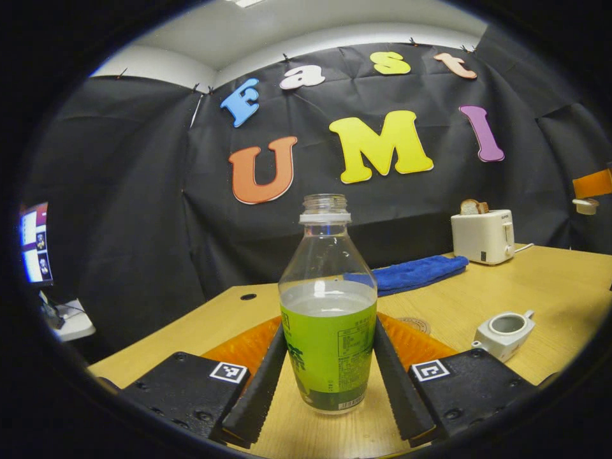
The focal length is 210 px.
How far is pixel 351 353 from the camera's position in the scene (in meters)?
0.09

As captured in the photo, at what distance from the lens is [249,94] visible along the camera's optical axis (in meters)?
0.74

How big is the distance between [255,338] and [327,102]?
2.765 feet

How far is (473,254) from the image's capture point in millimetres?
432

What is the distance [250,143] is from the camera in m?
0.73

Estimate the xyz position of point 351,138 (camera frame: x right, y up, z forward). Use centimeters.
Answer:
(15.0, 36.0, 62.3)

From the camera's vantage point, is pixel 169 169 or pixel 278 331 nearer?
pixel 278 331

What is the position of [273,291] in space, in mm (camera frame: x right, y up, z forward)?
(-101, -211, 583)

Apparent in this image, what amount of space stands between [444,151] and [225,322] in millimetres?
869

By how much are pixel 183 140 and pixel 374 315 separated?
1033mm

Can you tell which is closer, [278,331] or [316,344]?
[316,344]

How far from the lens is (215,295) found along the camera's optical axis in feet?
2.38

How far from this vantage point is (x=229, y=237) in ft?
2.34

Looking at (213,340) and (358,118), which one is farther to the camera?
(358,118)

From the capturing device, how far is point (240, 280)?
0.73 meters

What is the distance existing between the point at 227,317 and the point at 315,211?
426mm

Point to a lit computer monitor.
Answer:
(35, 241)

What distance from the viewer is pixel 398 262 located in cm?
61.2
